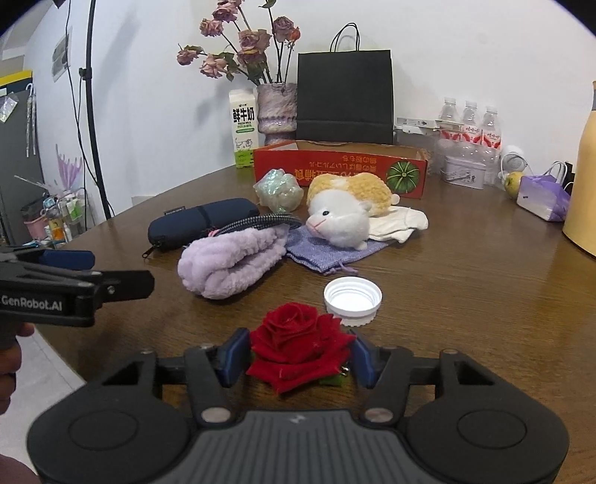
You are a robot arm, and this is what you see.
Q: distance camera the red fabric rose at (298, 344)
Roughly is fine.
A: 12 cm, roughly.
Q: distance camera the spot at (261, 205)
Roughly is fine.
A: 42 cm, roughly.
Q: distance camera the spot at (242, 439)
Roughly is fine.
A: 5 cm, roughly.
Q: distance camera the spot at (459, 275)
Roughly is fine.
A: 24 cm, roughly.
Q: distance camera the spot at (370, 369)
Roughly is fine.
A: 9 cm, roughly.
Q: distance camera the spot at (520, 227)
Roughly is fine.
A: 34 cm, roughly.
